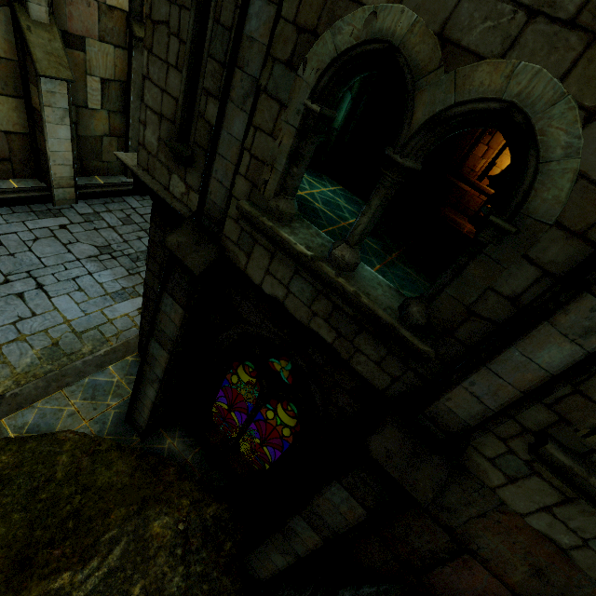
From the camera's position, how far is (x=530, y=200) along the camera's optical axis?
214 cm

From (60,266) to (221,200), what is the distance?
874cm

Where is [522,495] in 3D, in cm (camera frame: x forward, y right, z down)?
(295, 223, 196)

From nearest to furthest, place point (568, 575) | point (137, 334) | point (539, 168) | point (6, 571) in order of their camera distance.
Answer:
1. point (539, 168)
2. point (568, 575)
3. point (6, 571)
4. point (137, 334)

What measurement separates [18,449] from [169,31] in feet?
25.0

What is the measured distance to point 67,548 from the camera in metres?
4.91

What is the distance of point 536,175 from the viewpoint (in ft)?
6.81

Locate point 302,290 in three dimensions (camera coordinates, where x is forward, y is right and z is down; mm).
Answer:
(3637, 51, -97)

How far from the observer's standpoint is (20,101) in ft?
31.7

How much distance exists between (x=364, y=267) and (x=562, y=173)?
1856mm

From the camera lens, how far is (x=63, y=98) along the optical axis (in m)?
9.61

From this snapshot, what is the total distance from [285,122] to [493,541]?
16.4 ft

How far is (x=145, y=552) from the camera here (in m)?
5.25

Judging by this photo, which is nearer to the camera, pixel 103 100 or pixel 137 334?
pixel 137 334

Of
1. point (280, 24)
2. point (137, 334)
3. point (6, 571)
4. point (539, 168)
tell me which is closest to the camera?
point (539, 168)

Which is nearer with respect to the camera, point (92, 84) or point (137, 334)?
point (137, 334)

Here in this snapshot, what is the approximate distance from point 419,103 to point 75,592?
25.7ft

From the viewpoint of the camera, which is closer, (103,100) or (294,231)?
(294,231)

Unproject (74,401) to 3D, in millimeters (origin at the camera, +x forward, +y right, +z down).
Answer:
(6812, -5120, 2374)

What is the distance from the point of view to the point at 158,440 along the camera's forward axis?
6.95 meters

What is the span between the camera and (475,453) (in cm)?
308

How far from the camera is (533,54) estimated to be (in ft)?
6.21

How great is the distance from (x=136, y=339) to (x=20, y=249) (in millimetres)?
4994
